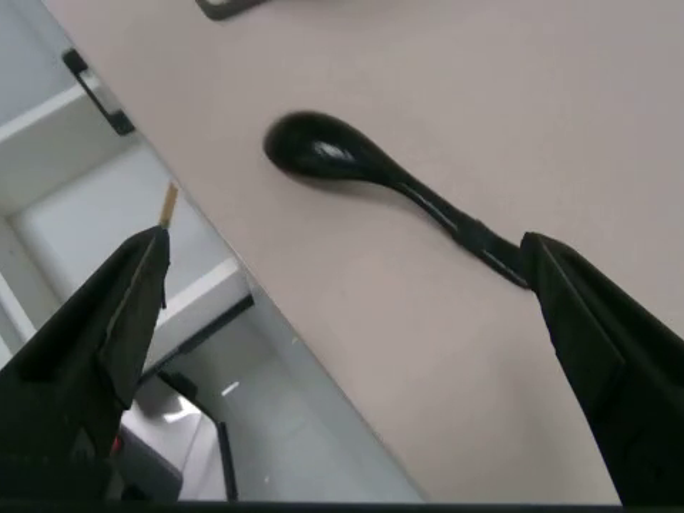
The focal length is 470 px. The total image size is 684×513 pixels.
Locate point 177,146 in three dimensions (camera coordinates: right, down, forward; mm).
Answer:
(-95, -64, 264)

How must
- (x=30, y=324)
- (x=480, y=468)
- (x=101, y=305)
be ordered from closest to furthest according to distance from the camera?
(x=101, y=305) < (x=480, y=468) < (x=30, y=324)

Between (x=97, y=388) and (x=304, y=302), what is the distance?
168mm

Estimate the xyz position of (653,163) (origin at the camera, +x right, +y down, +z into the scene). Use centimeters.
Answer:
(20.9, -6.3, 32.6)

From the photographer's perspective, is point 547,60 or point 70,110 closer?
point 547,60

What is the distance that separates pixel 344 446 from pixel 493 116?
81.7cm

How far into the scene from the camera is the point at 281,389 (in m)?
0.987

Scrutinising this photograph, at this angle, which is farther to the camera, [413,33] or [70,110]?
[70,110]

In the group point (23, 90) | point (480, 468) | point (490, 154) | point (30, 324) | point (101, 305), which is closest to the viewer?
point (101, 305)

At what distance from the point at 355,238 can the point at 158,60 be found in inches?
6.46

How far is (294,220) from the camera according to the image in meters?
0.262

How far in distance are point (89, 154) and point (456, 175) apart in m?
0.568

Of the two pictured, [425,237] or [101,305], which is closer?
[101,305]

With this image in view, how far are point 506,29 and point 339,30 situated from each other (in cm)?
12.4

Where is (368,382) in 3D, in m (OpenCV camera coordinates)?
(0.013, 0.065, 0.242)

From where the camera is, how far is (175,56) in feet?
0.928

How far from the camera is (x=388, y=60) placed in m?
0.312

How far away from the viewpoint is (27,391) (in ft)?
0.229

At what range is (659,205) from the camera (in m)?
0.315

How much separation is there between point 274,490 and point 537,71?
88.6cm

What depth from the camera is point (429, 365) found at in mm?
251

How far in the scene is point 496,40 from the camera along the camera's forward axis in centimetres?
33.6

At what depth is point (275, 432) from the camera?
962 mm
